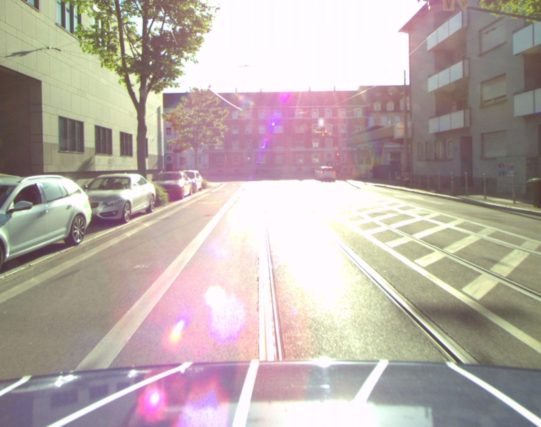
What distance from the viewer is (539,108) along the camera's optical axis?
52.3 ft

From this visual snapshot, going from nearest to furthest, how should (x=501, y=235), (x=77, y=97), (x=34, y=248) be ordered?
(x=34, y=248), (x=501, y=235), (x=77, y=97)

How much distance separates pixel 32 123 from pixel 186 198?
828 cm

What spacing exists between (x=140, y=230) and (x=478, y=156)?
1902 cm

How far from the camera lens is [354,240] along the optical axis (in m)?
8.63

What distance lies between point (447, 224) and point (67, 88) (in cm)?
1723

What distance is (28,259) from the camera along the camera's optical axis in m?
6.34

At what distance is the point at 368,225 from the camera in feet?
35.2

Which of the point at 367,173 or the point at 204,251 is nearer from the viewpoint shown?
the point at 204,251

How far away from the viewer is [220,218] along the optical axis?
12630mm

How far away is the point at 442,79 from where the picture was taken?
941 inches

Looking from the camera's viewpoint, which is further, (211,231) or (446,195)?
(446,195)

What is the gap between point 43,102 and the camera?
15454 millimetres

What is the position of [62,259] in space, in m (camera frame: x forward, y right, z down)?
(7.40, -4.06, 0.87)

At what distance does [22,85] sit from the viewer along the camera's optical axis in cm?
1543

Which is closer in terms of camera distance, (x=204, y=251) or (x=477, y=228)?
(x=204, y=251)

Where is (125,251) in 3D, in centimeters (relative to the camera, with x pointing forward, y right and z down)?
(801, -307, 76)

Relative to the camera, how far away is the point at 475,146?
21.6 meters

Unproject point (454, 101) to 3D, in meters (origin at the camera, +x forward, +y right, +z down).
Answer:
(25.74, 12.46, -7.71)

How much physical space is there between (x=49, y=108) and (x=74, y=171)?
3584 mm

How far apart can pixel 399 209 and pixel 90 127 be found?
53.3 feet

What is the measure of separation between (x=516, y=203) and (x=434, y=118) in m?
12.8

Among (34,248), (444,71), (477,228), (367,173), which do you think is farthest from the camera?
(367,173)
